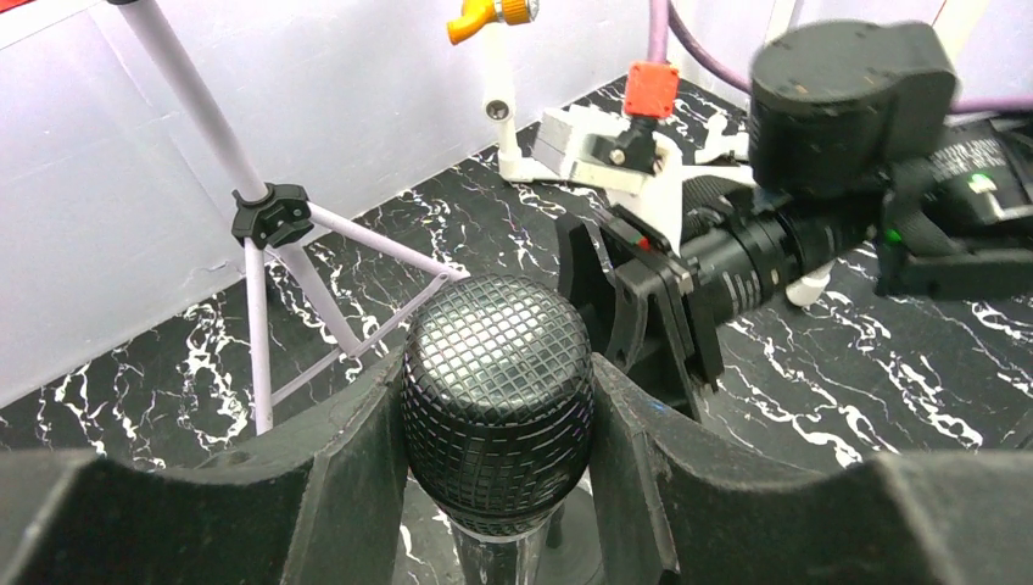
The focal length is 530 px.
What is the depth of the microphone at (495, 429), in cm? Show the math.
Actual size ≈ 4.1 cm
Opposite edges: (405, 429), (591, 429)
Apparent size = 591 - 405 = 186 px
Distance = focal length * actual size / apparent size = 530 * 4.1 / 186 = 11.7 cm
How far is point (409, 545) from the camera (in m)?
0.49
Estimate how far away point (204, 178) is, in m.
0.61
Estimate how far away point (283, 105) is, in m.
0.61
